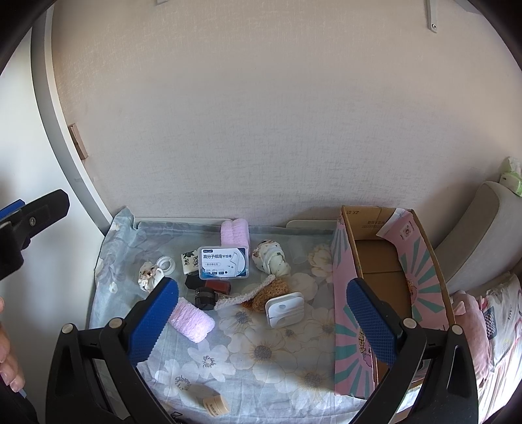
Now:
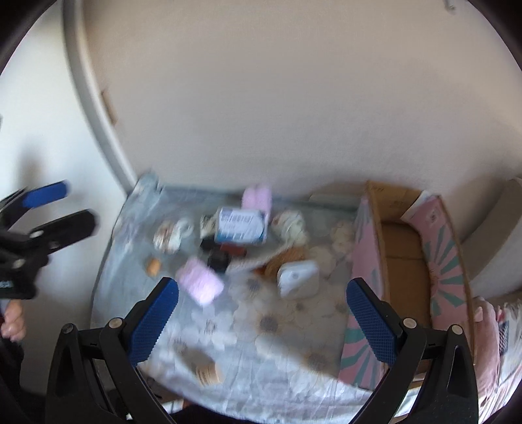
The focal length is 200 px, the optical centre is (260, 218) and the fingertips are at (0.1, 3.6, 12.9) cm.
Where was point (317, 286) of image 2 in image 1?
[302, 312]
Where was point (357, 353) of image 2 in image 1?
[349, 367]
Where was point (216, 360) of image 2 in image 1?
[219, 391]
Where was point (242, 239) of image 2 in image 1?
[226, 274]
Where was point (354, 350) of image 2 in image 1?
[345, 365]
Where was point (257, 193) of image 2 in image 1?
[235, 225]
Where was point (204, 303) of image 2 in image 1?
[199, 340]
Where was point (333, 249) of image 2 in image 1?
[313, 273]
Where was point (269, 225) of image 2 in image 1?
[250, 258]
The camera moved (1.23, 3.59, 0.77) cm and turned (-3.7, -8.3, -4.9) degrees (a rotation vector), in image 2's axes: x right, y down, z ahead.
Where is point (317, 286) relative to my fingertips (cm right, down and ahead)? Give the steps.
In image 1: (302, 312)
Lens distortion: too large to triangulate
Depth ≈ 26.7 cm
Right of the camera ≈ 8.1 cm
Down from the camera ≈ 9.7 cm
Offset = (right, down, depth) - fingertips = (8.1, 9.7, 26.7) - (0.1, 3.6, 12.9) = (8.0, 6.1, 13.8) cm
Between the fingers? no
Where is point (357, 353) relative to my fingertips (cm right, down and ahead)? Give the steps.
In image 1: (349, 367)
Lens distortion: too large to triangulate
Depth ≈ 16.6 cm
Right of the camera ≈ 10.8 cm
Down from the camera ≈ 14.9 cm
Offset = (right, down, depth) - fingertips = (10.8, 14.9, 16.6) - (0.1, 3.6, 12.9) = (10.7, 11.3, 3.7) cm
Between the fingers? no
